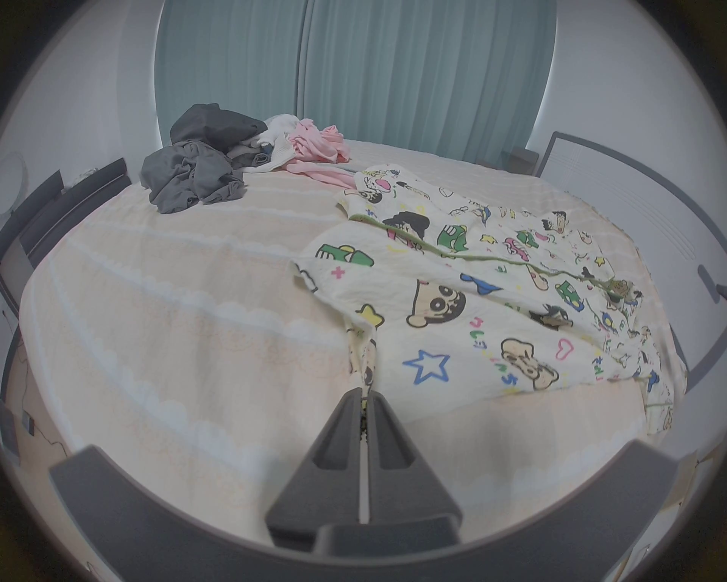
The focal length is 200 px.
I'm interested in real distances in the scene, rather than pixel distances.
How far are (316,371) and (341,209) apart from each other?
0.696 feet

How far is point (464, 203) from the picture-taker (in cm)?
30.9

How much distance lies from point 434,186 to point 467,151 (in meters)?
1.460

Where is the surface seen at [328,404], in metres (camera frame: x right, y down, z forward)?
(-0.018, 0.059, 0.092)

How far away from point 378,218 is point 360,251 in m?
0.045

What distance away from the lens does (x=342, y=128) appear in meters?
1.158

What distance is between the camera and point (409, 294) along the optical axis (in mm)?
130

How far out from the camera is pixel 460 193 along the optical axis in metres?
0.413

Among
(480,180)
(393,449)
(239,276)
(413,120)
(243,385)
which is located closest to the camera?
(393,449)

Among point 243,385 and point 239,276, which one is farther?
point 239,276

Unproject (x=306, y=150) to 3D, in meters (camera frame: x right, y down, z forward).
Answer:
(-0.127, -0.314, 0.372)

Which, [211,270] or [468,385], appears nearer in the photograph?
[468,385]

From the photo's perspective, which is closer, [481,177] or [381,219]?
[381,219]

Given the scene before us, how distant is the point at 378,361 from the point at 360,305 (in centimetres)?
3.7

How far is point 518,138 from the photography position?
104.7 cm

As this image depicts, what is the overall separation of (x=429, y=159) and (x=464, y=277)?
90.4cm

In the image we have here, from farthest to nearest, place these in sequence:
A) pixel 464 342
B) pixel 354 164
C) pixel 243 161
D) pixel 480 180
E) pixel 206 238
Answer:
pixel 480 180, pixel 354 164, pixel 243 161, pixel 206 238, pixel 464 342

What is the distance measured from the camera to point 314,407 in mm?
90

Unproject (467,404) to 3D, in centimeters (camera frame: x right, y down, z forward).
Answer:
(5.9, 6.4, 9.3)

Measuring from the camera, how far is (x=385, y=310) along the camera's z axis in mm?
129

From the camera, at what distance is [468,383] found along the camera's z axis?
0.323ft

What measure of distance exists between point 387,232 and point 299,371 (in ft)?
0.463

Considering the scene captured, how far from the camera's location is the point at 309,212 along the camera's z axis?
23.7 centimetres
